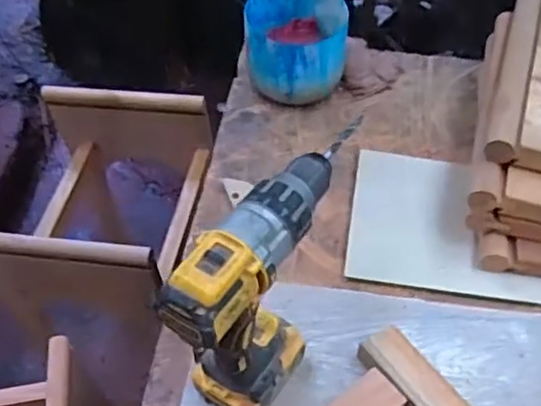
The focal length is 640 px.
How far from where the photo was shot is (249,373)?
2.091 feet

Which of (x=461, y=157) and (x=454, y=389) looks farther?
(x=461, y=157)

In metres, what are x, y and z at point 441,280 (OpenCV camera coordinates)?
(0.250, 0.113, 0.916)

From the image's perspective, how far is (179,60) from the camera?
2.464 m

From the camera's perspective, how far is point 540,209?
76.4 centimetres

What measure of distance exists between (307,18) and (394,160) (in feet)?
0.961

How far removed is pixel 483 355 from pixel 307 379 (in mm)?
209

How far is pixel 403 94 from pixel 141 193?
1395 mm

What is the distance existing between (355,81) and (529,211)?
1.307ft

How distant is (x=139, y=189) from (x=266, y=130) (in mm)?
1354

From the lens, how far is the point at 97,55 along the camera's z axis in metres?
2.478

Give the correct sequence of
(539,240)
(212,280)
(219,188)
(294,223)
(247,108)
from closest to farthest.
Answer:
(212,280) → (294,223) → (539,240) → (219,188) → (247,108)

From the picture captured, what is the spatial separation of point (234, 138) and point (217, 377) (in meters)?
0.457

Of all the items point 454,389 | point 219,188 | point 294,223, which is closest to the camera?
point 294,223

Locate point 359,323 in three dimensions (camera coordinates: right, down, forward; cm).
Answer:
(10.9, 14.7, 76.4)

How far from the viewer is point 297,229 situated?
55.1 centimetres

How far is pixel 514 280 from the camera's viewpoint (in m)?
0.826

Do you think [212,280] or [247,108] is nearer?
[212,280]

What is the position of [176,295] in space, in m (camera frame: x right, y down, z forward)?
(-0.070, 0.070, 0.476)

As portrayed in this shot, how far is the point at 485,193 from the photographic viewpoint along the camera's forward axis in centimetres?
76.8

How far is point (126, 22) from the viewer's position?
93.88 inches

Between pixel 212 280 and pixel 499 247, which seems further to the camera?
pixel 499 247

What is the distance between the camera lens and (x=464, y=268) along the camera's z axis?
903 millimetres
